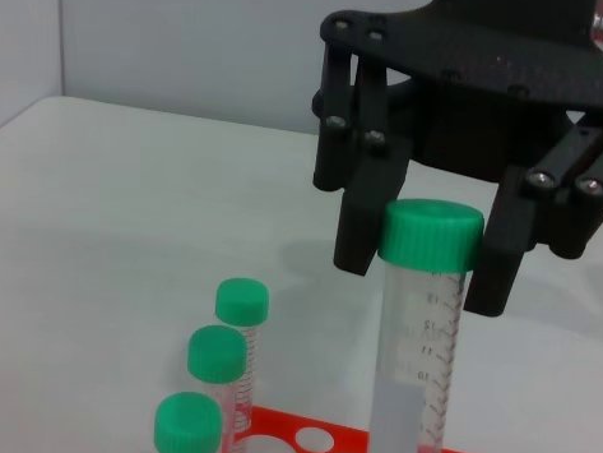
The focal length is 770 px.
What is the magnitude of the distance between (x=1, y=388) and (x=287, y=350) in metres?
0.159

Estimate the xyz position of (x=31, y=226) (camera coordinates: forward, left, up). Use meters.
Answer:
(0.543, 0.192, 0.000)

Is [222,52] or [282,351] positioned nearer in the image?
[282,351]

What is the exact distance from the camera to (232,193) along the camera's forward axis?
638 mm

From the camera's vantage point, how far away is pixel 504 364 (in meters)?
0.470

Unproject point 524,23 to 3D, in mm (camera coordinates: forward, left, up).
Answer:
(247, -68, 62)

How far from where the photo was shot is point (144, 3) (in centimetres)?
76.1

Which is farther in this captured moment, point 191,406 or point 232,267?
point 232,267

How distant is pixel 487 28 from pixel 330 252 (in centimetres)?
33.2

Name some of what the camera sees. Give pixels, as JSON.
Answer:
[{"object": "tube", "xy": [414, 389]}]

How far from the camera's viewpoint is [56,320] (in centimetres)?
44.8

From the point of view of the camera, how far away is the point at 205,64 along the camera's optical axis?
0.784 metres

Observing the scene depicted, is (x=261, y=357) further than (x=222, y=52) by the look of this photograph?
No

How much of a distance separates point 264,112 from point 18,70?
0.793 feet

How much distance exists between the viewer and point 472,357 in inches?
18.55

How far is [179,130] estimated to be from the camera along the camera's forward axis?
0.753 m

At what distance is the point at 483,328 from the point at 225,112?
40.4 centimetres

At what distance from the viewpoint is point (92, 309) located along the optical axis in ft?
1.522
